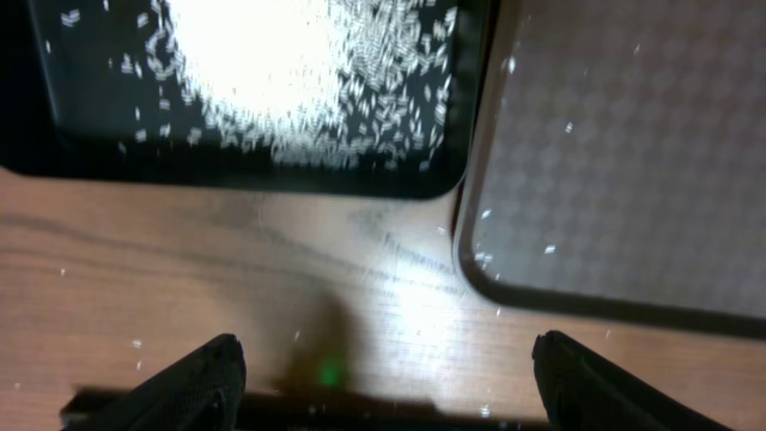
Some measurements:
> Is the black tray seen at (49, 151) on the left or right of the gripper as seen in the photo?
left
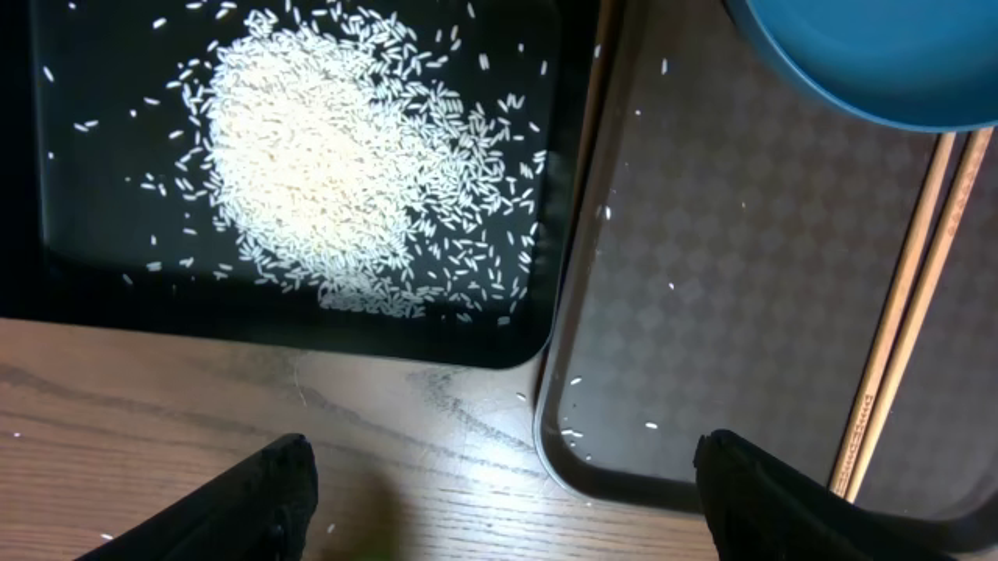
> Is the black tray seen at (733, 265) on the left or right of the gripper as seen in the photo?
right
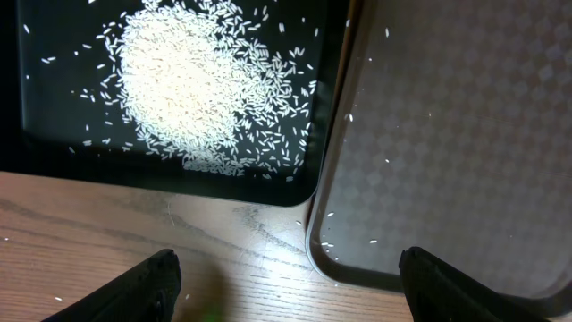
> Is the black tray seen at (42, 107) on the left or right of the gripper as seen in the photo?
left
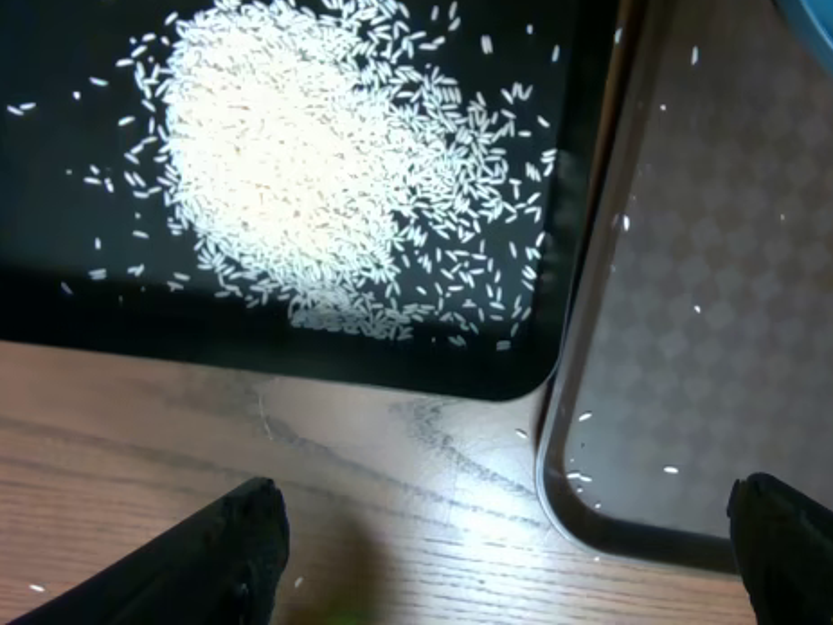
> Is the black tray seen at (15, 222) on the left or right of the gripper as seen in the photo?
left
